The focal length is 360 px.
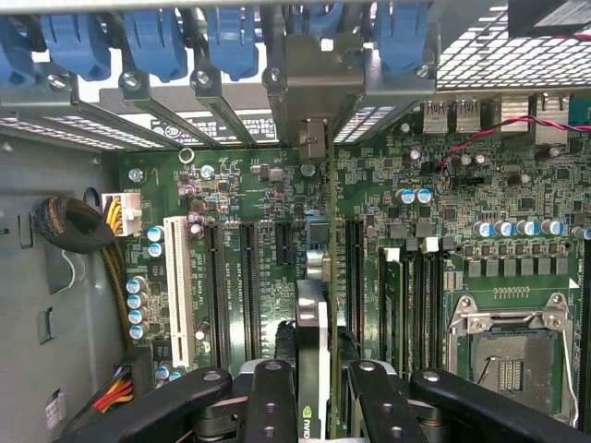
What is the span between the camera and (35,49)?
97 millimetres

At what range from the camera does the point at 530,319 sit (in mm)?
218

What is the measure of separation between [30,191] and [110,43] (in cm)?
8.8

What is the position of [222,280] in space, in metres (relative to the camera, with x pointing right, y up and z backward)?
(-0.043, -0.032, -0.216)

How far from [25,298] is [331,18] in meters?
0.155

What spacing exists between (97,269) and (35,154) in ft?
0.234

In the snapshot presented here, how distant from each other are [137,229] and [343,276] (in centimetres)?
12.1

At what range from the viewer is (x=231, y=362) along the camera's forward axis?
0.721ft

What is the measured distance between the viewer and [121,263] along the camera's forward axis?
21.2cm

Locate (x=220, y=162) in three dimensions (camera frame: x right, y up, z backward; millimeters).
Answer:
(-43, 36, -211)

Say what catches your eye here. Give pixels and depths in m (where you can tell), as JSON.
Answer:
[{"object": "gpu", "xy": [312, 323]}, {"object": "motherboard", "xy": [231, 185], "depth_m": 0.212}]

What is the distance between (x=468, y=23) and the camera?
10.3 cm

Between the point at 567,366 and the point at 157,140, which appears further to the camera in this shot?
the point at 567,366

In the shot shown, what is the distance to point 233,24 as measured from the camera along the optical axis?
0.085 meters

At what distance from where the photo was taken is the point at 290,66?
0.099 meters

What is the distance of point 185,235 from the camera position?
20.7 centimetres

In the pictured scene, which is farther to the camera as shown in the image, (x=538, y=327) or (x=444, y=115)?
(x=538, y=327)
